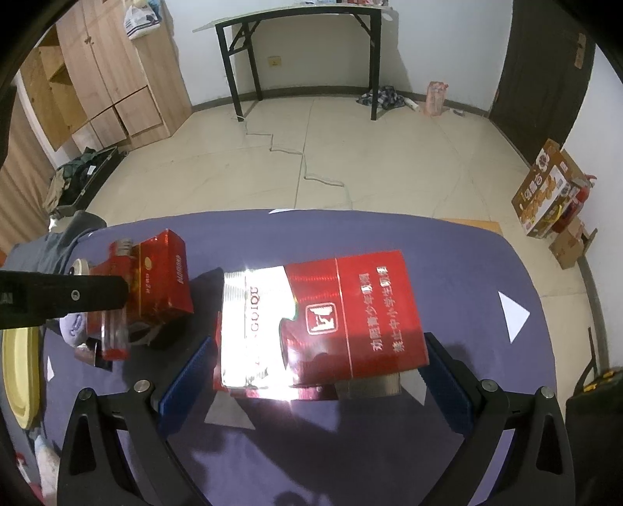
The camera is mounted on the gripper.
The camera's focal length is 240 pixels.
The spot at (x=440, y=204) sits 100.9 centimeters from the camera.
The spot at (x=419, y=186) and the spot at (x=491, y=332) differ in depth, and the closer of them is the spot at (x=491, y=332).
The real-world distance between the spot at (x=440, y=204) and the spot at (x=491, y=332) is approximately 99.2 centimeters.
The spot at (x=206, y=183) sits 113.9 centimeters from the camera.
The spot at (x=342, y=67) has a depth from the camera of 143.9 centimeters.
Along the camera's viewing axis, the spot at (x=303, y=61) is 140.6 centimeters out.
